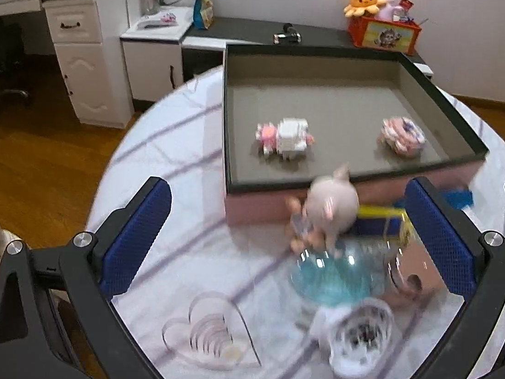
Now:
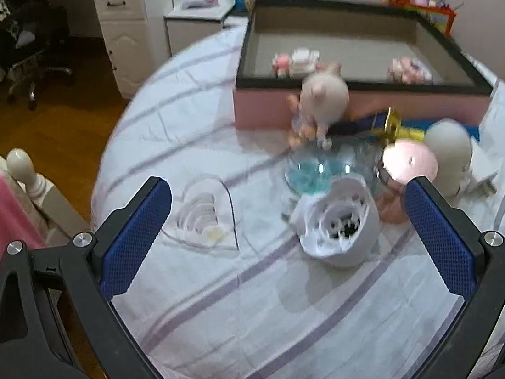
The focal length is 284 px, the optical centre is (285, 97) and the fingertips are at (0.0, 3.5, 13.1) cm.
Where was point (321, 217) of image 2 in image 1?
[342, 331]
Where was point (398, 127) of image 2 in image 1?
[411, 232]
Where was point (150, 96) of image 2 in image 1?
[120, 182]
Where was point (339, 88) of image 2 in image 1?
[350, 200]
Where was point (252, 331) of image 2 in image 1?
out of view
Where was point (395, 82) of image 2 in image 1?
[394, 159]
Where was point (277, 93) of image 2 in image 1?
[275, 195]
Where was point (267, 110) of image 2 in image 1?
[262, 210]
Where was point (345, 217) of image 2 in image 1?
[363, 325]
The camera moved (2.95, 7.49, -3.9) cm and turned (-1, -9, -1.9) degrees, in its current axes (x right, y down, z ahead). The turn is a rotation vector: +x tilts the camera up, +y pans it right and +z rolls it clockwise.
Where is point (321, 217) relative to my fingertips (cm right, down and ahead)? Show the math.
Match in image 1: (342, 331)
Lens distortion: too large to triangulate
Depth by eye ≈ 16.7 cm
Right of the camera ≈ 2.3 cm
Down from the camera ≈ 7.6 cm
Offset = (right, down, depth) − fingertips = (2.3, 7.6, 16.7) − (0.0, 3.5, 13.1) = (2.3, 4.1, 3.6) cm
Between the fingers? no
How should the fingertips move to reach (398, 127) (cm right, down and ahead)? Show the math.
Match in image 1: (411, 232)
Lens distortion: too large to triangulate
Depth by eye ≈ 19.9 cm
Right of the camera ≈ 8.5 cm
Down from the camera ≈ 2.3 cm
Offset = (right, down, depth) − fingertips = (8.5, 2.3, 19.9) − (0.0, 3.5, 13.1) = (8.5, -1.2, 6.8) cm
Between the fingers? no
